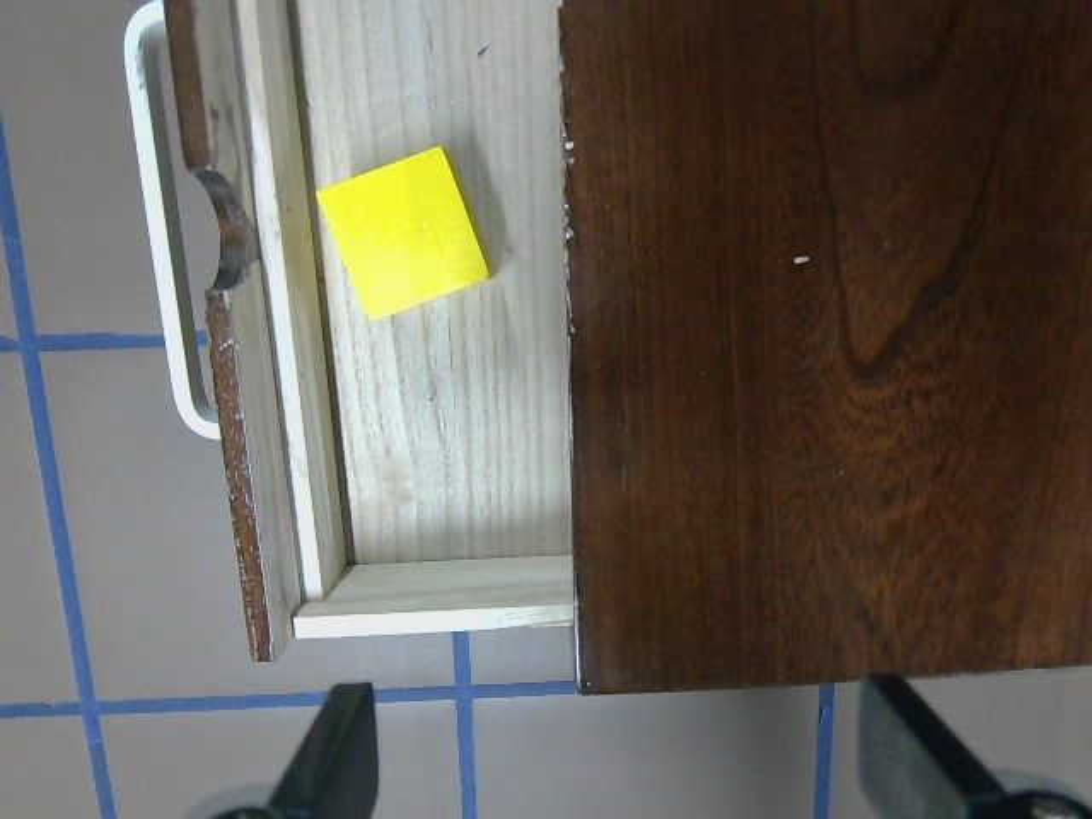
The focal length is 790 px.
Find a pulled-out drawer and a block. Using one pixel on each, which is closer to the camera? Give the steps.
Pulled-out drawer: pixel (447, 447), depth ≈ 35.5 cm
Block: pixel (405, 232), depth ≈ 28.7 cm
Comparison: 28.7 < 35.5
Answer: block
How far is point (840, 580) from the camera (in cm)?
28.1
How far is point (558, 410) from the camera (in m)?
0.354
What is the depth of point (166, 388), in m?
0.470
